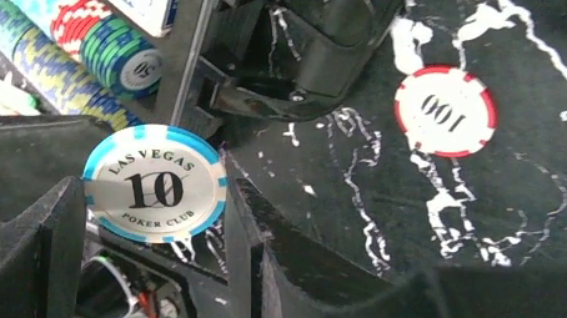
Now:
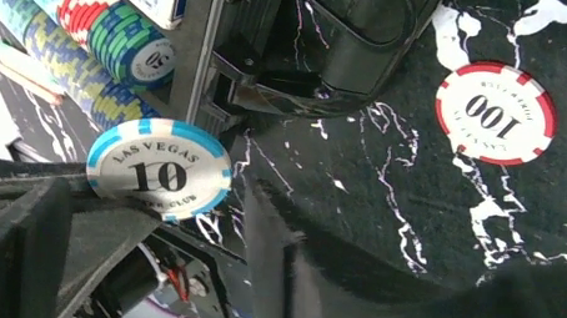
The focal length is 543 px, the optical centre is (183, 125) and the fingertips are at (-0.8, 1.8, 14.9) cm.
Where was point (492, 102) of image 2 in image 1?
[443, 100]
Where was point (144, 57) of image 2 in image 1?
[132, 67]
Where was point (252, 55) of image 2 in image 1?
[234, 61]
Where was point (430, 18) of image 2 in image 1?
[389, 27]
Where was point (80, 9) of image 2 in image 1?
[74, 21]
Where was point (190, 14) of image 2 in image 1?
[179, 23]
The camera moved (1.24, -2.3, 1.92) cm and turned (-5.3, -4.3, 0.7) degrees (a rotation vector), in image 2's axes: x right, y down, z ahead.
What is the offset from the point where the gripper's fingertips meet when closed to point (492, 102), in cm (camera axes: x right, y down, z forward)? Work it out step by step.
In image 1: (443, 100)
Lens distortion: small
With the camera's turn undone = (443, 100) rotated by (5.3, 4.3, -0.7) degrees = (497, 44)
Parallax in y = 44 - 102 = -58 px
Pixels from centre = 44 - 125 = -81 px
Depth = (focal length · move down - pixels from centre · move ahead) / parallax = (543 · (-2.3) - (-81) · 1.92) / (-58) = (-1248.9 - (-155.52)) / (-58) = -1093.38 / (-58) = 18.9 cm
Right of the camera = (x - centre x) · depth / focal length = (492 - 183) · 18.9 / 543 = 10.8 cm
Down from the camera = (y - centre y) · depth / focal length = (102 - 125) · 18.9 / 543 = -0.8 cm
From the fingertips = (right, down, depth) - fingertips = (10.8, -0.8, 18.9) - (-0.8, 1.8, 14.9) = (11.6, -2.6, 4.0) cm
Between the fingers? no
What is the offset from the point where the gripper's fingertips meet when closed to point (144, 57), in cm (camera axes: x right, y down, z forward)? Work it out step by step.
In image 1: (132, 67)
Lens distortion: small
With the camera's turn undone = (132, 67) rotated by (5.3, 4.3, -0.7) degrees = (171, 16)
Parallax in y = 16 - 57 = -41 px
Pixels from centre = 16 - 125 = -109 px
Depth = (focal length · move down - pixels from centre · move ahead) / parallax = (543 · (-2.3) - (-109) · 1.92) / (-41) = (-1248.9 - (-209.28)) / (-41) = -1039.62 / (-41) = 25.4 cm
Right of the camera = (x - centre x) · depth / focal length = (144 - 183) · 25.4 / 543 = -1.8 cm
Down from the camera = (y - centre y) · depth / focal length = (57 - 125) · 25.4 / 543 = -3.2 cm
From the fingertips = (right, down, depth) - fingertips = (-1.8, -3.2, 25.4) - (-0.8, 1.8, 14.9) = (-1.0, -5.0, 10.5) cm
Between the fingers? no
